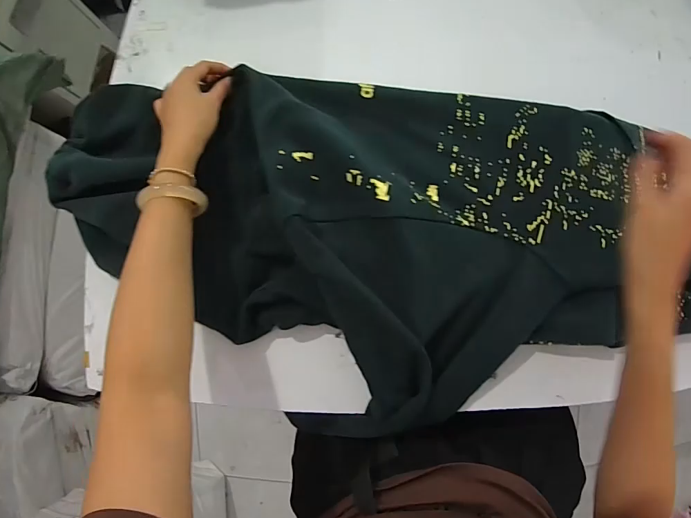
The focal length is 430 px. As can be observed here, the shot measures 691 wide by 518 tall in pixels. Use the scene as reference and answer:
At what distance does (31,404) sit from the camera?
75.4cm

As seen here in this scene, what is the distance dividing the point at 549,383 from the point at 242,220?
361 millimetres

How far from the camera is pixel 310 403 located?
0.42 meters

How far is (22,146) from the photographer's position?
2.796 feet

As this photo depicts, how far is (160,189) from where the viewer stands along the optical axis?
0.36 metres

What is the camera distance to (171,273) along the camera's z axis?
341 mm

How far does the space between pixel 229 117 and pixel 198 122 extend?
51 millimetres

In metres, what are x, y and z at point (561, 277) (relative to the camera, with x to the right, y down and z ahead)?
(0.208, 0.018, 0.370)

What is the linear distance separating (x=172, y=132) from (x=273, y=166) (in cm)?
11.5

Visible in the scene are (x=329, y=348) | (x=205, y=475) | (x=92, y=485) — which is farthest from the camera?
(x=205, y=475)

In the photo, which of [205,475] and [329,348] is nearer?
[329,348]

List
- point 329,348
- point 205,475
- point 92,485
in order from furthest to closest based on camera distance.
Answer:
point 205,475, point 329,348, point 92,485

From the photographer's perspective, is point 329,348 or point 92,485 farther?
point 329,348

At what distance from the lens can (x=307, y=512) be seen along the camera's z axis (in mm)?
442

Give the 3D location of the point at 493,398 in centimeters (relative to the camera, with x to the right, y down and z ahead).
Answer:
(15.1, 14.3, 40.0)

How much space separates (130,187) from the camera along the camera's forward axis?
0.43m

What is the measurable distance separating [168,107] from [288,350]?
0.28 metres

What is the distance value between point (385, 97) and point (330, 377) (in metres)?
0.29

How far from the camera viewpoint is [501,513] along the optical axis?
0.35 meters

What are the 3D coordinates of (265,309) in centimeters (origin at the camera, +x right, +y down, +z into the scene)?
(-7.6, 4.9, 40.1)

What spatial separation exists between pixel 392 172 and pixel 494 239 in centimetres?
11.6

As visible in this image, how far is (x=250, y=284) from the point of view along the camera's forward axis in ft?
1.35
